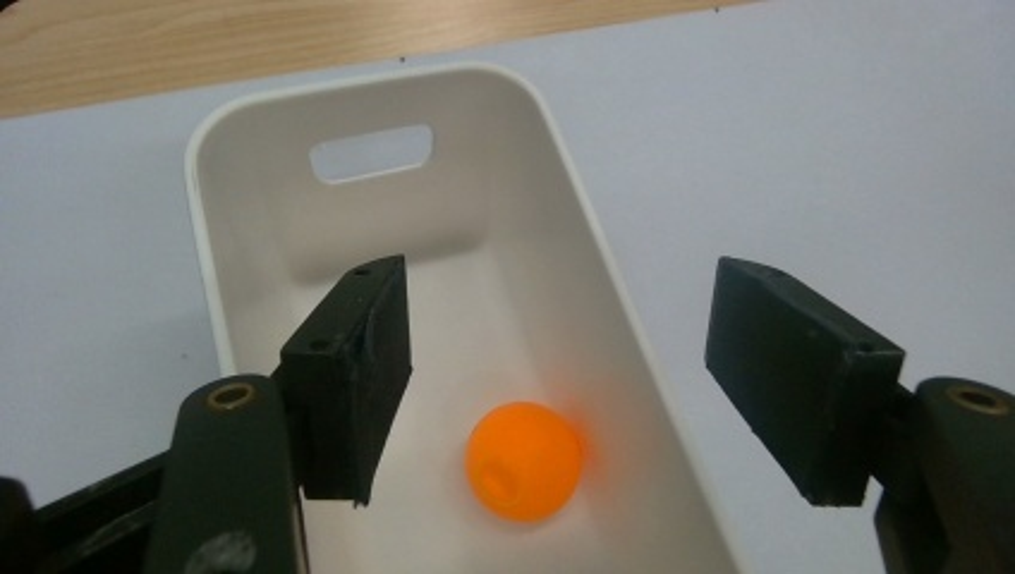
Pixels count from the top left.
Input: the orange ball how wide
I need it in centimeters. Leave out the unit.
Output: 4.5
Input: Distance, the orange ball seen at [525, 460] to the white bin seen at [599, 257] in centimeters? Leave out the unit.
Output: 9.4
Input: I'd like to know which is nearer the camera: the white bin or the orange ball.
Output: white bin
